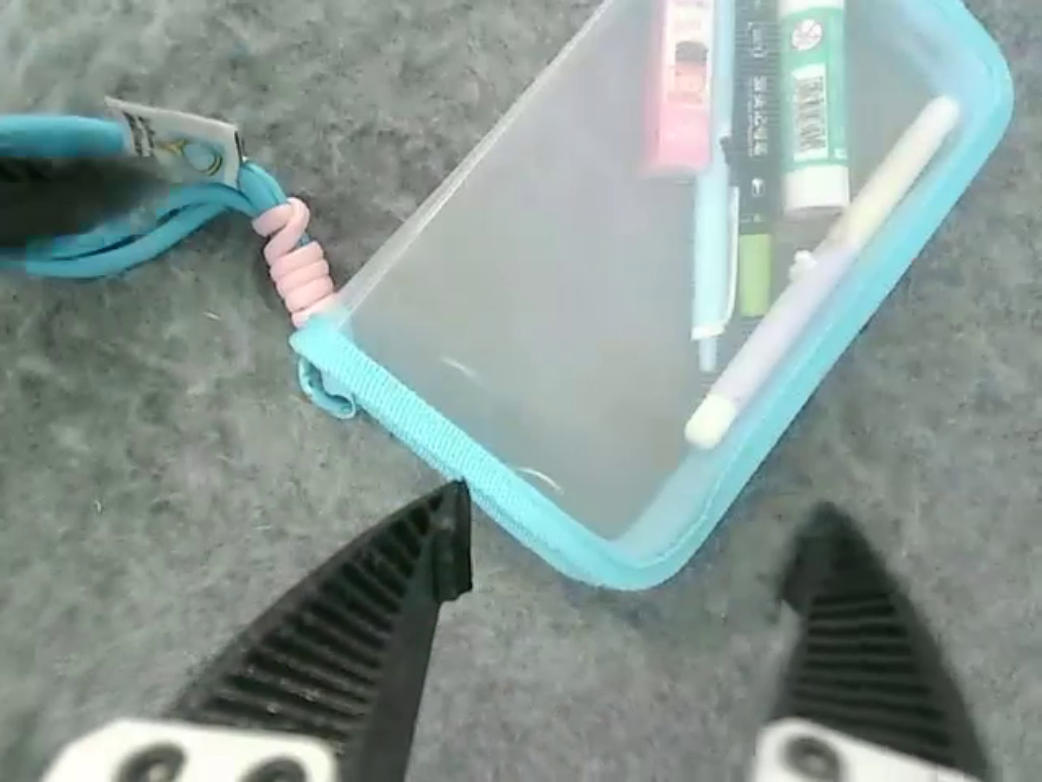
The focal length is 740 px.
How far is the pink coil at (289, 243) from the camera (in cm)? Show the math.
True span ≈ 3.0 cm
Edge pixels: (277, 207), (314, 312)
Apparent span = √((314 - 277)² + (312 - 207)²) = 111 px
Depth = focal length × true span / apparent span = 740 × 3.0 / 111 = 20.0 cm
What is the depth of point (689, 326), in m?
0.236
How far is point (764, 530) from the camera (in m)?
0.239
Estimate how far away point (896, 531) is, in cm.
24.6
